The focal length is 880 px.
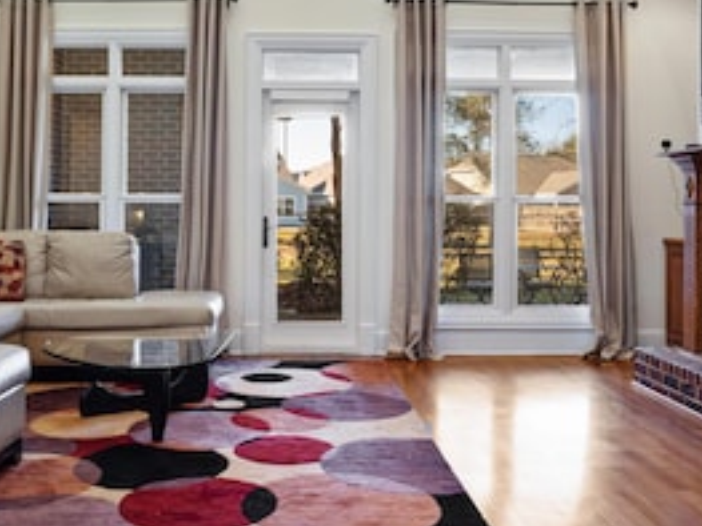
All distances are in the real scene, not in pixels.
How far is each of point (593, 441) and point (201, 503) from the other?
193cm

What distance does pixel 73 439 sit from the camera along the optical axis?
3921 millimetres

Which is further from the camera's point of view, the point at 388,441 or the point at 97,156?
the point at 97,156

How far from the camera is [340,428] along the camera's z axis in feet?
14.0

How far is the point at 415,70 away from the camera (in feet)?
20.7

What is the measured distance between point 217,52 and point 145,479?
3712 mm

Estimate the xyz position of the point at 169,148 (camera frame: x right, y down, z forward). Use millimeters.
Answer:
(-1364, -862, 6496)

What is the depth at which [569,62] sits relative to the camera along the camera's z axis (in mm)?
6624

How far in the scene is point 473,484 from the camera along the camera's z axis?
11.3 feet

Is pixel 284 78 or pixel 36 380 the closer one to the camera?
pixel 36 380

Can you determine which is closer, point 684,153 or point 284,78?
point 684,153

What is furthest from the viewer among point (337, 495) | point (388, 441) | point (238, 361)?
point (238, 361)

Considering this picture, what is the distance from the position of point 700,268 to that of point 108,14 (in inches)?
172

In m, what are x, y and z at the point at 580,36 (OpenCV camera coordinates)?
(1.65, -1.65, 6.41)

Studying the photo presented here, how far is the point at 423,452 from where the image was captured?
3850mm

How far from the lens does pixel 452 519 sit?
9.87 ft

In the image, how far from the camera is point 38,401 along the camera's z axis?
467 centimetres

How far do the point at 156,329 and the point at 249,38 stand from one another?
2348 millimetres

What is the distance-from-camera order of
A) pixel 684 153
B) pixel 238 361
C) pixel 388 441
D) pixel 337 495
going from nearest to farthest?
1. pixel 337 495
2. pixel 388 441
3. pixel 684 153
4. pixel 238 361

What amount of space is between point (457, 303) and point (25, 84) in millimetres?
3552

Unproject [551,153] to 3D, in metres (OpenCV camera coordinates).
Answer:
(1.49, -0.83, 6.68)

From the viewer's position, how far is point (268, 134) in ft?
21.2

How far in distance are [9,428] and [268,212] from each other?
3.37 metres
